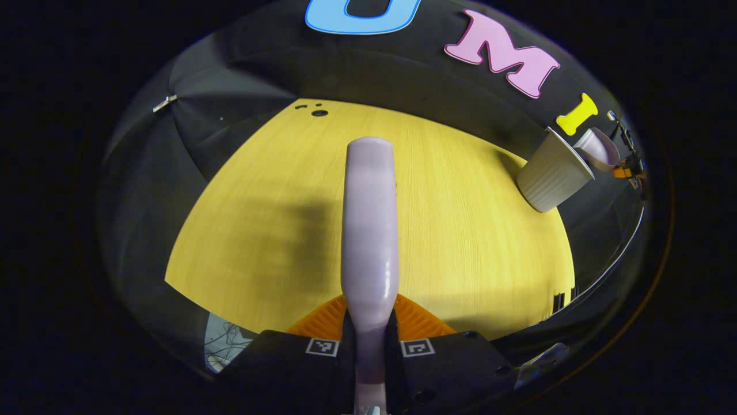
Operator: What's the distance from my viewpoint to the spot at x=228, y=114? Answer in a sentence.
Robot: The spot at x=228, y=114 lies at roughly 434 millimetres from the camera.
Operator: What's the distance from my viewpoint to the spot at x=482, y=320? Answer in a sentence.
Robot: The spot at x=482, y=320 lies at roughly 233 millimetres from the camera.
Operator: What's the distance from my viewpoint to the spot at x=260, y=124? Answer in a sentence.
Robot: The spot at x=260, y=124 lies at roughly 570 millimetres from the camera.
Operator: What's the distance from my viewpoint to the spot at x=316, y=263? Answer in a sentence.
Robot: The spot at x=316, y=263 lies at roughly 259 millimetres from the camera.
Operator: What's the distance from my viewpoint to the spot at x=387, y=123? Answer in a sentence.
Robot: The spot at x=387, y=123 lies at roughly 534 millimetres from the camera.
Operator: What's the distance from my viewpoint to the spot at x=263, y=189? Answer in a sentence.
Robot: The spot at x=263, y=189 lies at roughly 316 millimetres from the camera.
